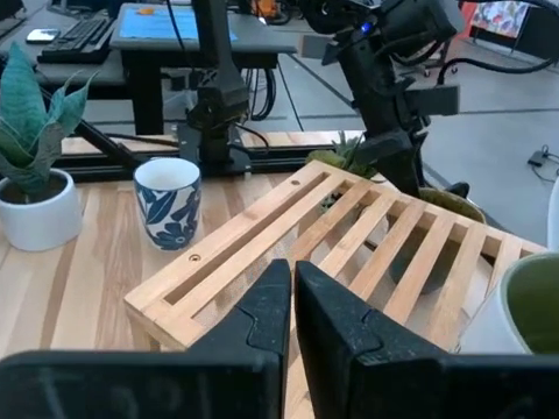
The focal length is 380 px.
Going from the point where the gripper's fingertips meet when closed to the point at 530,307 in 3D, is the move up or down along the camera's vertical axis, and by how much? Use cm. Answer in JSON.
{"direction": "down", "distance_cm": 2.7}

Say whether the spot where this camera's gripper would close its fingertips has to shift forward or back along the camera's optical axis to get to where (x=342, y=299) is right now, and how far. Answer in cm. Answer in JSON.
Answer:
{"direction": "back", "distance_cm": 3.2}

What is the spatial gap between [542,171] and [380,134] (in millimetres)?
3152

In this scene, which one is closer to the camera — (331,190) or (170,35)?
(331,190)

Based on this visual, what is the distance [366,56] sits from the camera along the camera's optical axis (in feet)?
1.422

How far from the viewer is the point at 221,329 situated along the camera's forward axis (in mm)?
65

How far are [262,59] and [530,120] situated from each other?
395.1 centimetres

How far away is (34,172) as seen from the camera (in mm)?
505

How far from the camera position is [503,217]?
2401 mm

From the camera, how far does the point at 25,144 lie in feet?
1.597

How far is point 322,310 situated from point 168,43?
1.099 meters

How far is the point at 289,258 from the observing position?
290 millimetres

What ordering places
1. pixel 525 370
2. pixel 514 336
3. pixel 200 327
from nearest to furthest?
1. pixel 525 370
2. pixel 514 336
3. pixel 200 327

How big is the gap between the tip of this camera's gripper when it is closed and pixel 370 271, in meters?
0.191

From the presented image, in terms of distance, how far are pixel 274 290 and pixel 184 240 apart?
0.485 m

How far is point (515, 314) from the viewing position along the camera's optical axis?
0.598 ft

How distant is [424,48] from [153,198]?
37.0cm

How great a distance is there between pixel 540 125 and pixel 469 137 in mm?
970

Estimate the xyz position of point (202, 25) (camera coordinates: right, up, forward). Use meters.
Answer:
(-0.119, 0.282, 0.571)

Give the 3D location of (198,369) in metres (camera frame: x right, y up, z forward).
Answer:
(-0.007, -0.015, 0.034)

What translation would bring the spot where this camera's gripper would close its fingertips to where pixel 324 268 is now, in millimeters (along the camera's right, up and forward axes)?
(29, -25, 175)

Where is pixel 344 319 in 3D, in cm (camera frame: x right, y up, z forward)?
(1.2, -2.0, 6.9)

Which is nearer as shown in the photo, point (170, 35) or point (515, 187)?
point (170, 35)

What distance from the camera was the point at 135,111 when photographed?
113.6 centimetres

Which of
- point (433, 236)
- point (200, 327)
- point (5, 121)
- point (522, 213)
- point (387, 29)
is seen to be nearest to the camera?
point (200, 327)

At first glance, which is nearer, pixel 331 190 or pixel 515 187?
pixel 331 190

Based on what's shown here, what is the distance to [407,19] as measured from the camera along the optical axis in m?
0.401
